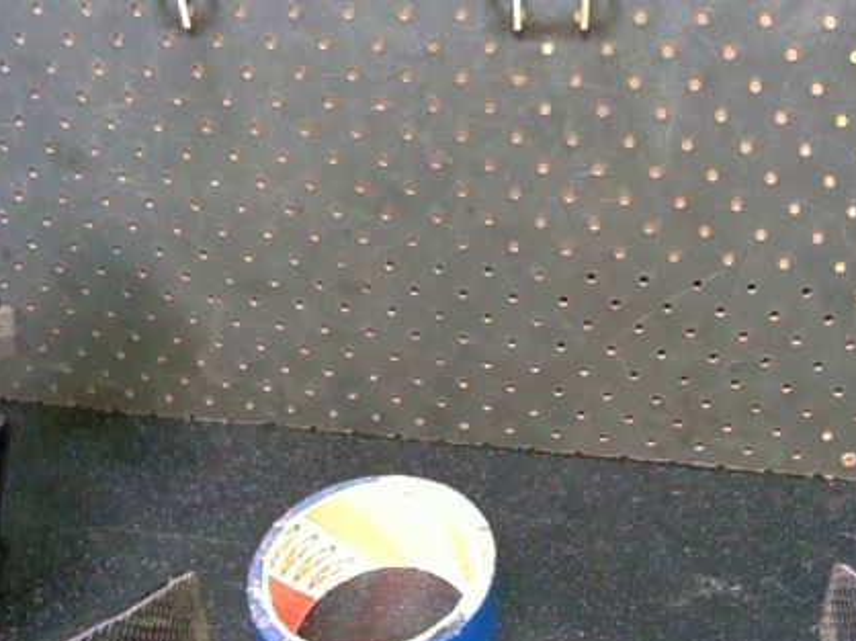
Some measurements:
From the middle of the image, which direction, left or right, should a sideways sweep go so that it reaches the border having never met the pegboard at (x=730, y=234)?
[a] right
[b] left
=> b
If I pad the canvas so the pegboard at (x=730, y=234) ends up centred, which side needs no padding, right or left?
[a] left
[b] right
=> a
